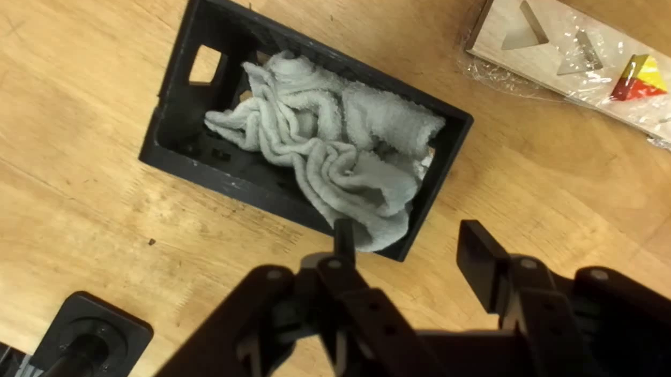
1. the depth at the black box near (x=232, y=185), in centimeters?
17.9 centimeters
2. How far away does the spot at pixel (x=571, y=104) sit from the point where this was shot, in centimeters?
31.7 centimeters
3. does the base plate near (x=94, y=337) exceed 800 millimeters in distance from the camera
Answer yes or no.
No
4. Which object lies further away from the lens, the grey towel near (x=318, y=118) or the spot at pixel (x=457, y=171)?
The spot at pixel (x=457, y=171)
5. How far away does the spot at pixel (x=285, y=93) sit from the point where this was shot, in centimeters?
22.9 centimeters
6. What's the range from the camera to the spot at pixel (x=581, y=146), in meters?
0.327 meters
